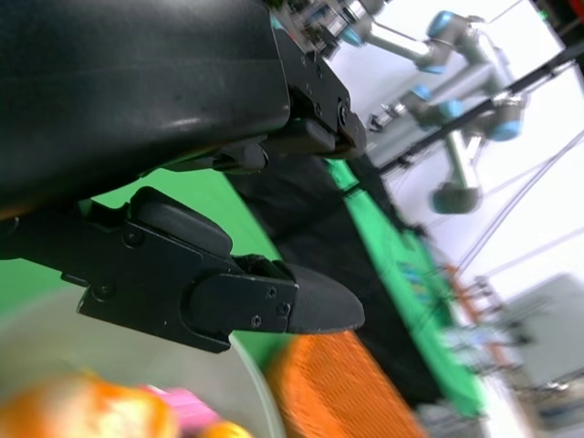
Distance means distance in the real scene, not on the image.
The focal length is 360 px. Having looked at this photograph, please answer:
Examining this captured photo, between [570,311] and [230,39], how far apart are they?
1.57 meters

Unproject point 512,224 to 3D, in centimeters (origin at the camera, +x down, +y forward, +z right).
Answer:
(2.3, 168.4, 102.2)

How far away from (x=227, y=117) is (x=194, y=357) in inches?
9.97

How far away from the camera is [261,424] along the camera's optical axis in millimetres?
245

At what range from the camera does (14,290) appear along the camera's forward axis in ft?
0.84

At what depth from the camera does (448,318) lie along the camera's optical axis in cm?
104.2

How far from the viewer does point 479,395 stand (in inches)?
36.67

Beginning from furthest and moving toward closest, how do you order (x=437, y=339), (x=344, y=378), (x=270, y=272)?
1. (x=437, y=339)
2. (x=344, y=378)
3. (x=270, y=272)

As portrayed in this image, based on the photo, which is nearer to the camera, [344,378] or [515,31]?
[344,378]

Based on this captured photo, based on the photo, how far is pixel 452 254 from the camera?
1.80 metres

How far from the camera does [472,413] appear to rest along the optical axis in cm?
89.8

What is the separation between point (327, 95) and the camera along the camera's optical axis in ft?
0.35

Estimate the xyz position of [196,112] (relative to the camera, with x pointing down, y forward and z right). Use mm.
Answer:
(-17, 57, -16)

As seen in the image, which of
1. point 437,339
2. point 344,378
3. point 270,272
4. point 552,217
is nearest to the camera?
point 270,272

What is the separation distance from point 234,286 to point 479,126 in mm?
1583

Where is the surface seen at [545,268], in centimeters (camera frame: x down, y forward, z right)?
(23.8, 172.3, 120.9)

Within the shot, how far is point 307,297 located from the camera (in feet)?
0.31

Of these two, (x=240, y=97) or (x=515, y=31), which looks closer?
(x=240, y=97)

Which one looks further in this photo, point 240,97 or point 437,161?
point 437,161

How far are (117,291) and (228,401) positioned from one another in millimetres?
229

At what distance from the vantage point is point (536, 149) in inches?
61.27

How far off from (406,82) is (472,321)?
987mm

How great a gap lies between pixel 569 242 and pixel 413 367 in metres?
1.26
